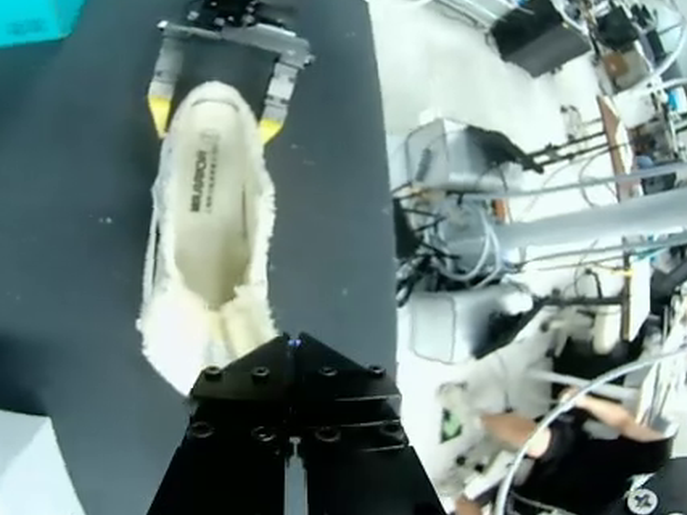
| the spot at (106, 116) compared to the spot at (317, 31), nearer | the spot at (106, 116) |
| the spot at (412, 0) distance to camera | 147 centimeters |
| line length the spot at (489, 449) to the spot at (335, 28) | 196 centimeters |
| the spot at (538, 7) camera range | 133 centimeters |
